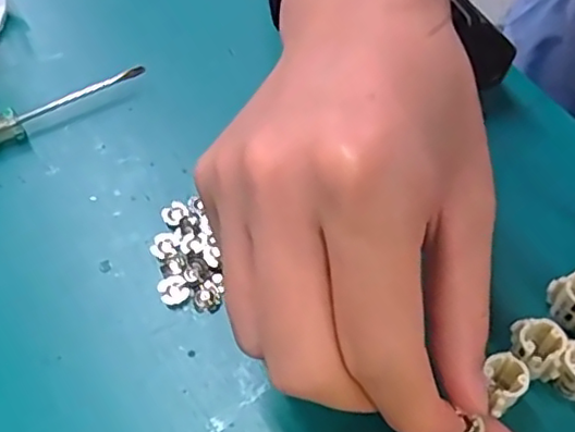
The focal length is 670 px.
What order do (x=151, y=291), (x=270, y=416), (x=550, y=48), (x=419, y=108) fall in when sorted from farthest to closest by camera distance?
(x=550, y=48) → (x=151, y=291) → (x=270, y=416) → (x=419, y=108)

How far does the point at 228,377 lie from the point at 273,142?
0.105 metres

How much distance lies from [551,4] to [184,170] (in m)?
0.313

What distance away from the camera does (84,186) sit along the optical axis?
0.953 ft

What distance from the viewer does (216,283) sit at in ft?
0.856

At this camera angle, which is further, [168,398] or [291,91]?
[168,398]

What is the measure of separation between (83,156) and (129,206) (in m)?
0.038

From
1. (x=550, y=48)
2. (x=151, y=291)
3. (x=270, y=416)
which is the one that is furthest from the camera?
(x=550, y=48)

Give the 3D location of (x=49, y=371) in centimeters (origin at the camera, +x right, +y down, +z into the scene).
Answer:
(-8.9, 5.8, 24.5)

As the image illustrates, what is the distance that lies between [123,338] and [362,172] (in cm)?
13.5

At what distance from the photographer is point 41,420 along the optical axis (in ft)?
0.774

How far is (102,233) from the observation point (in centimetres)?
27.8

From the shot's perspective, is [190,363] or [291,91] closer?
[291,91]

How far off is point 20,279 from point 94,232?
0.035 meters

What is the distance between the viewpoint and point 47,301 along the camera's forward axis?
0.856ft

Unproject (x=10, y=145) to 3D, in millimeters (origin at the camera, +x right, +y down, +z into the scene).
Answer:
(-130, -33, 305)

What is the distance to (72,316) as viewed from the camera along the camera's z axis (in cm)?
25.8

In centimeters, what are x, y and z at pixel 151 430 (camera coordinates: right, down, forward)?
(-4.8, 7.6, 23.4)

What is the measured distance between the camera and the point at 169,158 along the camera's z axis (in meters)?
0.297

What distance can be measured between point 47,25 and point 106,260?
0.504ft

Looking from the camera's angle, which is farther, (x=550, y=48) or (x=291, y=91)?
(x=550, y=48)

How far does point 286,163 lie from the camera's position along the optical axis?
0.170 m

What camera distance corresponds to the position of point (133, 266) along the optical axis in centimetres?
26.9
